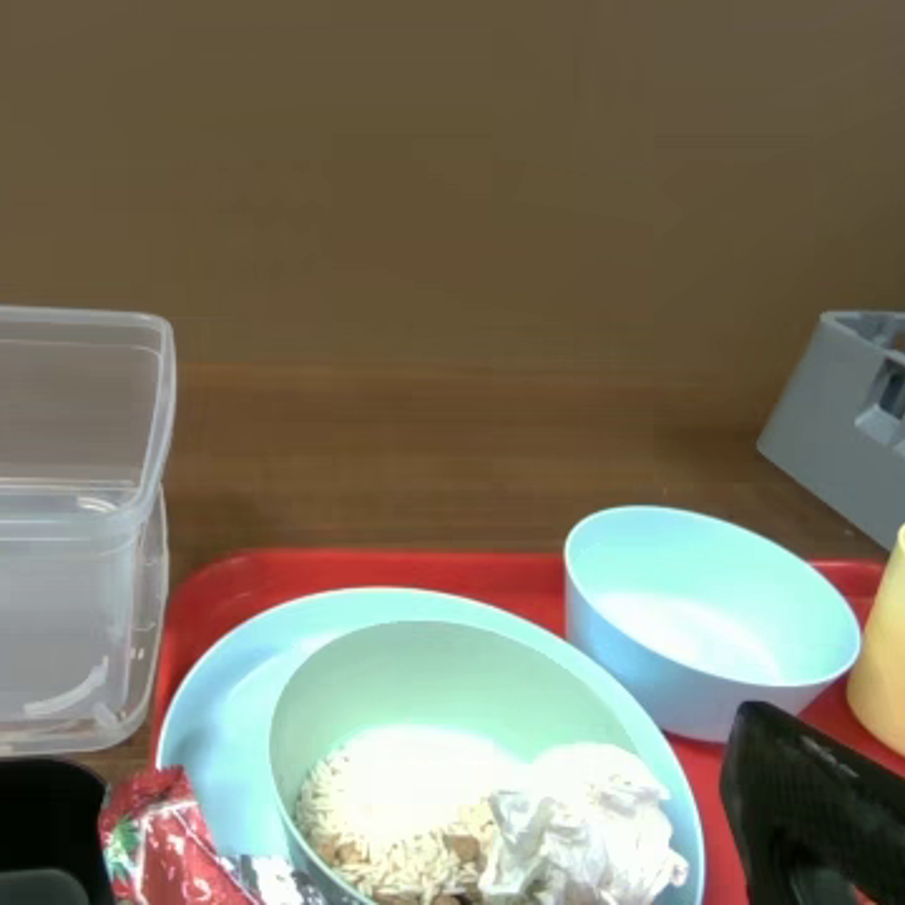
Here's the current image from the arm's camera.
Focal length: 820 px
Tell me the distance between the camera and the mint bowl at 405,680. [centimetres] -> 30.0
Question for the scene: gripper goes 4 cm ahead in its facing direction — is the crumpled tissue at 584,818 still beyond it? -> Yep
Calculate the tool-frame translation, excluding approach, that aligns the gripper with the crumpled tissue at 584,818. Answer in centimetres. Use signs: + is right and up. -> (6.5, -10.4)
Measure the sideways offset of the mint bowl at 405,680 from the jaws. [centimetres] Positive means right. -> 2.7
